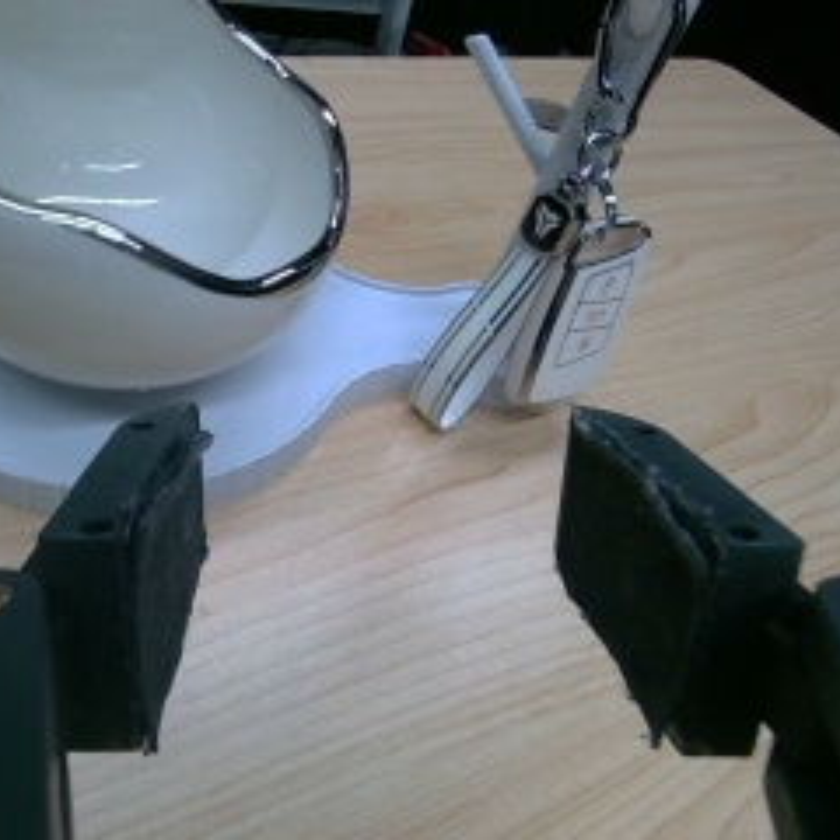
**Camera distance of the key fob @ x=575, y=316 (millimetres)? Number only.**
255

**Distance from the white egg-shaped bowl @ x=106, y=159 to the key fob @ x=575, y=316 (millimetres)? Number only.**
170

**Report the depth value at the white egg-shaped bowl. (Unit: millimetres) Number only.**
264

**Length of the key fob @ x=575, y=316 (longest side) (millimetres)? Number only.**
69

